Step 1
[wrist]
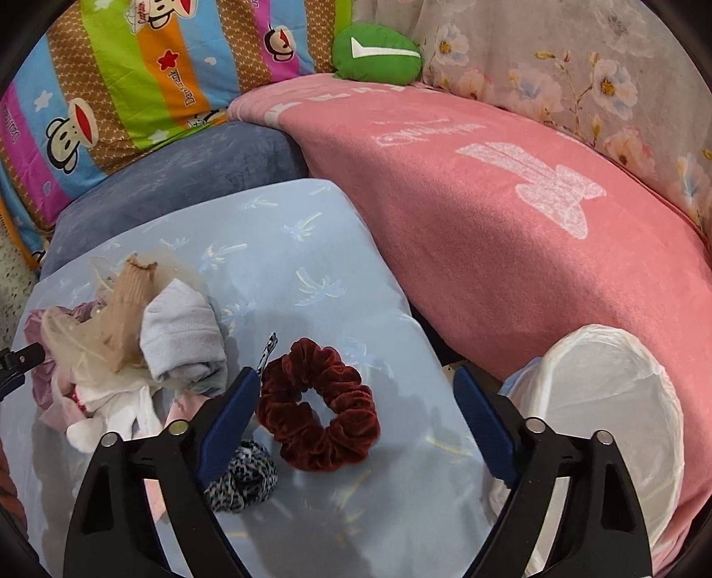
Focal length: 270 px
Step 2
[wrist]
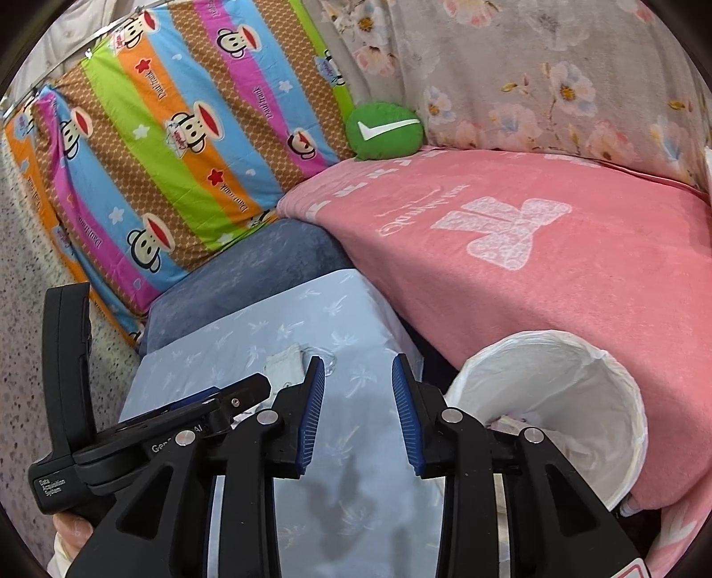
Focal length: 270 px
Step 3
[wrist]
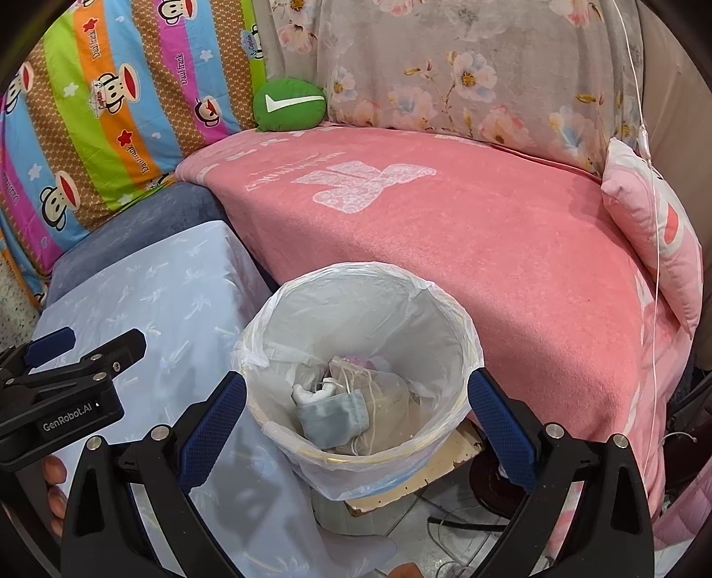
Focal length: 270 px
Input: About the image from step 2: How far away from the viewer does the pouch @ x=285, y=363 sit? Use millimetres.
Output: 409 mm.
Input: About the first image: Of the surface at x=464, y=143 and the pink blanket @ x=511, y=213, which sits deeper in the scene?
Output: That would be the surface at x=464, y=143.
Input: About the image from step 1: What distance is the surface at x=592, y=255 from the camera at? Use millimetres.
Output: Around 208 mm.
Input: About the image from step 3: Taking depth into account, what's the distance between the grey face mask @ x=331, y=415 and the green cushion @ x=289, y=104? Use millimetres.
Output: It's about 1251 mm.
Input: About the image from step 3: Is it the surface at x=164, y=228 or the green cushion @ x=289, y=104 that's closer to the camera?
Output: The surface at x=164, y=228 is closer.
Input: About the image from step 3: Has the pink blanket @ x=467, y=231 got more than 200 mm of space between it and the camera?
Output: Yes
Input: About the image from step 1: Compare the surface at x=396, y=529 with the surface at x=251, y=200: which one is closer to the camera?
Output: The nearer one is the surface at x=396, y=529.
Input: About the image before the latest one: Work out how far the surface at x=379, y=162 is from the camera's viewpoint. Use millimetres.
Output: Maybe 1052 mm.
